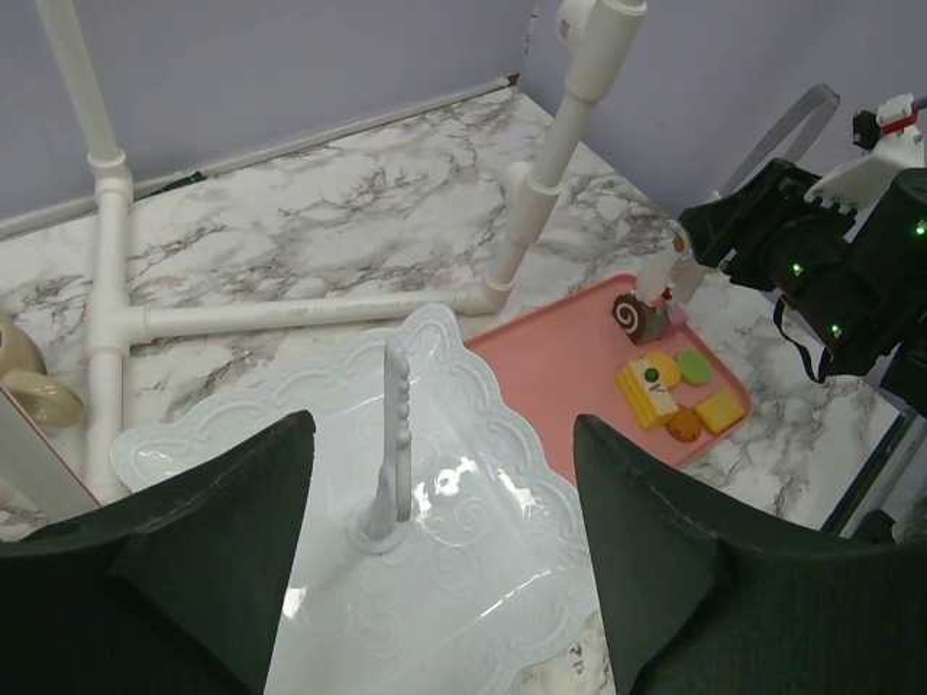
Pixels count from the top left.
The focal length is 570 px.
Q1. Would the centre of the photo get closer to the beige mug at pixel (44, 397) if the beige mug at pixel (44, 397) were nudged slightly leftward?
A1. no

Q2. Would a small pan to the left move the beige mug at pixel (44, 397) closer to the edge of the picture?
A2. no

